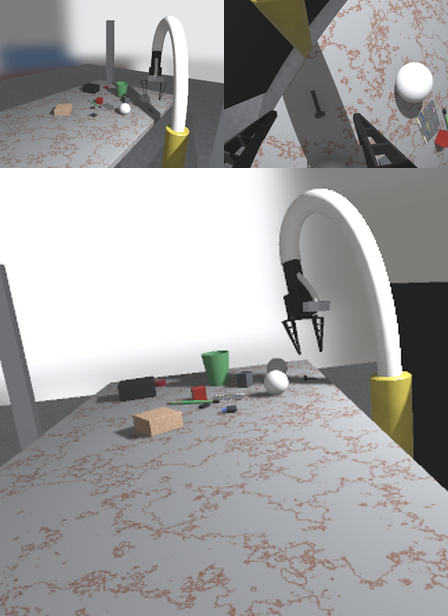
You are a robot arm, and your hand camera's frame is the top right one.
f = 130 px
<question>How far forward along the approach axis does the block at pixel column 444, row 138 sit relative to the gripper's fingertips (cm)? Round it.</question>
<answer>4 centimetres.</answer>
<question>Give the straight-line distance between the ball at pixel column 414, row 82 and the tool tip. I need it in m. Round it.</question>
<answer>0.12 metres.</answer>
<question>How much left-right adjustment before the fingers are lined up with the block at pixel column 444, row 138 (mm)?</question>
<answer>258 millimetres to the right.</answer>
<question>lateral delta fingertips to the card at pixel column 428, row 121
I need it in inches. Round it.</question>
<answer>8 inches to the right.</answer>
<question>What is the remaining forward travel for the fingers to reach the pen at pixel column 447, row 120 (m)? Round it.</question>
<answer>0.06 metres.</answer>
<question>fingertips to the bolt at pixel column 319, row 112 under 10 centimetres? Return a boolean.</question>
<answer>True</answer>
